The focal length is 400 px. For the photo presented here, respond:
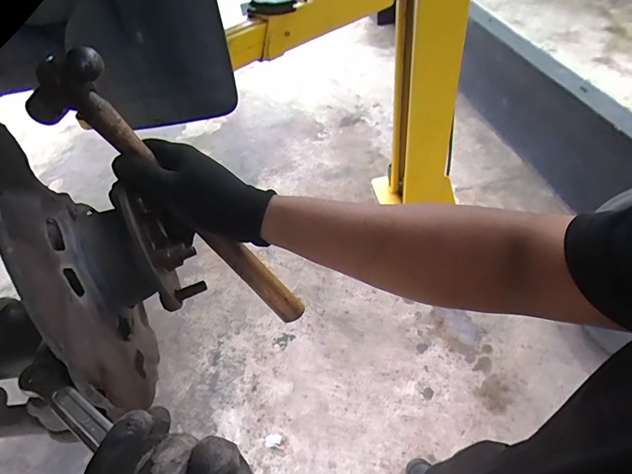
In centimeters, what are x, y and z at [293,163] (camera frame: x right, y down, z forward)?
(-13.7, -45.5, 245.3)

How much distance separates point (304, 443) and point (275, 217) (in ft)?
4.08

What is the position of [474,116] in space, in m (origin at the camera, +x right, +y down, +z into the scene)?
(1.019, -0.774, 2.552)

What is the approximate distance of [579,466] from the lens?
246 mm

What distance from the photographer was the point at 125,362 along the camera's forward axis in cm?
35.1

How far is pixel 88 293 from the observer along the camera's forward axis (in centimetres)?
32.5

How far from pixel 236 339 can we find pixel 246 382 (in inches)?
7.98

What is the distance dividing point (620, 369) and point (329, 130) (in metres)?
2.62

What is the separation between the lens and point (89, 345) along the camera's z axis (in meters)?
0.30

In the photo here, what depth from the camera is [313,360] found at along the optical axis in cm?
156.8

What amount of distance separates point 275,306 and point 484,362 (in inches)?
50.38

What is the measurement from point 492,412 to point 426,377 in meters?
0.24

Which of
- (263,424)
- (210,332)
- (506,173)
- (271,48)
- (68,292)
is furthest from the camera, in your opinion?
(506,173)

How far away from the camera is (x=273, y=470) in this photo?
1306mm

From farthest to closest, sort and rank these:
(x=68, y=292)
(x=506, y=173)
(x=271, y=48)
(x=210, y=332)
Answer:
(x=506, y=173)
(x=210, y=332)
(x=271, y=48)
(x=68, y=292)

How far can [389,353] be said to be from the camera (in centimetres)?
155.6

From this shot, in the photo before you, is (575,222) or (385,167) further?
(385,167)

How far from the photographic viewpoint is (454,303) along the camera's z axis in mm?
369

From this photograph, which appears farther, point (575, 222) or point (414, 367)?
point (414, 367)

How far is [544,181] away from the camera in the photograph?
205.3 cm

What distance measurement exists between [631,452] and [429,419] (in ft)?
4.20

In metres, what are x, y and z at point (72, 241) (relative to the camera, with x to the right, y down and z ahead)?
(-0.203, 0.004, 0.332)

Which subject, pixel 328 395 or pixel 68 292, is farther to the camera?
pixel 328 395
